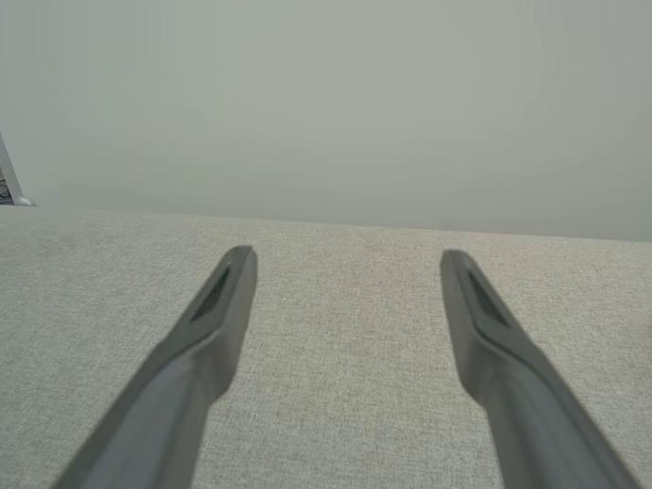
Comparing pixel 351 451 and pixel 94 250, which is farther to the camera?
pixel 94 250

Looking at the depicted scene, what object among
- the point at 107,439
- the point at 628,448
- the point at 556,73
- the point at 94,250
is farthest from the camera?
the point at 556,73

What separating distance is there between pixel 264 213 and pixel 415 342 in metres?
0.481

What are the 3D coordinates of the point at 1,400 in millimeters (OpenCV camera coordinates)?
(-192, 92, 275)

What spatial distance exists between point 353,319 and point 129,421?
267 mm

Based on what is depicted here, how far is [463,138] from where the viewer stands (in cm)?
61.7

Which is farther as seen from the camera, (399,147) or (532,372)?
(399,147)

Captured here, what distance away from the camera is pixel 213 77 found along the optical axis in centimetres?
64.8

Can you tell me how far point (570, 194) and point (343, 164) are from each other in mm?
317

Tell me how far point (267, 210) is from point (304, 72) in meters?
0.230

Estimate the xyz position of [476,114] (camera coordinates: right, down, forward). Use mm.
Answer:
(197, -171, 597)

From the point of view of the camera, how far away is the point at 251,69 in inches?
24.81

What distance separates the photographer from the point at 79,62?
68.3cm

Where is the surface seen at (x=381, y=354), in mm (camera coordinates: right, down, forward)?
(35, 70, 299)

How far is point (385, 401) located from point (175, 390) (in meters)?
0.212

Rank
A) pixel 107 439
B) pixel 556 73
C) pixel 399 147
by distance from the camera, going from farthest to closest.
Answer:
pixel 399 147
pixel 556 73
pixel 107 439

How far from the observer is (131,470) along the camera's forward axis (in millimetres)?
62

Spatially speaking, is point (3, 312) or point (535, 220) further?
point (535, 220)

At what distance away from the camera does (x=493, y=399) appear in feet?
0.258

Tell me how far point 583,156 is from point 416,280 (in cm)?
37.4

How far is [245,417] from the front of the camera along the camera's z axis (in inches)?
10.26

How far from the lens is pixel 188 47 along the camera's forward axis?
63.2 cm

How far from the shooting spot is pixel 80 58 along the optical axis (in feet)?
2.228
